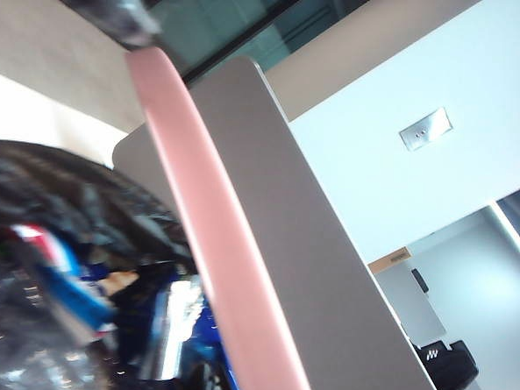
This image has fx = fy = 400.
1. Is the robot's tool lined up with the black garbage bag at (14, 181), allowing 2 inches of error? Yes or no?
No.
